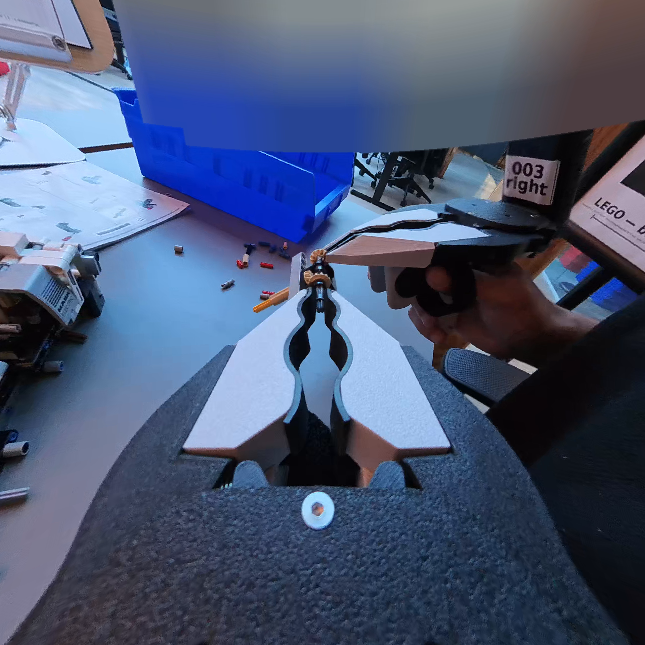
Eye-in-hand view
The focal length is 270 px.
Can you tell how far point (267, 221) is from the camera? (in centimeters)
Roughly 39.3cm.

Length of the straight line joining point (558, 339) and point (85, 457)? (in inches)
The distance is about 13.6in.

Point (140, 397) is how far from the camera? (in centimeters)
I'd say 19.5cm.

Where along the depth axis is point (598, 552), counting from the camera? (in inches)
5.6in, roughly.

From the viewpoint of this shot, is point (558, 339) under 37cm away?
yes

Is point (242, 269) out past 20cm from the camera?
yes

